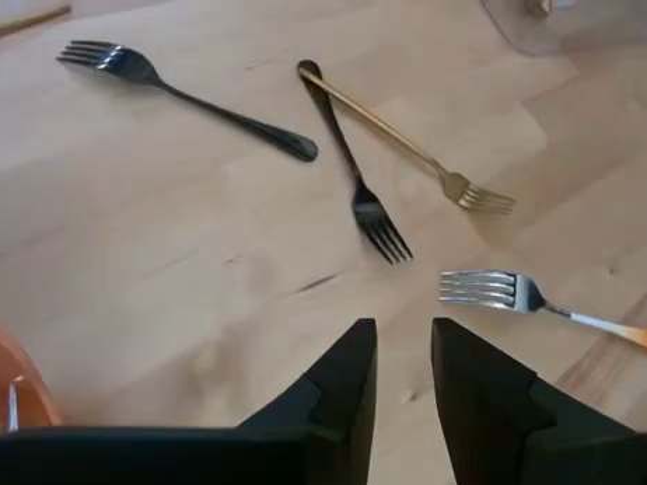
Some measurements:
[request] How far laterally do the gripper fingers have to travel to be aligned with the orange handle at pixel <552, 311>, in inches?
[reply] right by 4.8 in
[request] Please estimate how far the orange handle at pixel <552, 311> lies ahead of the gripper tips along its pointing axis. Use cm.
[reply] about 18.3 cm
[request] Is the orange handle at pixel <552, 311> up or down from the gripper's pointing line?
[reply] down
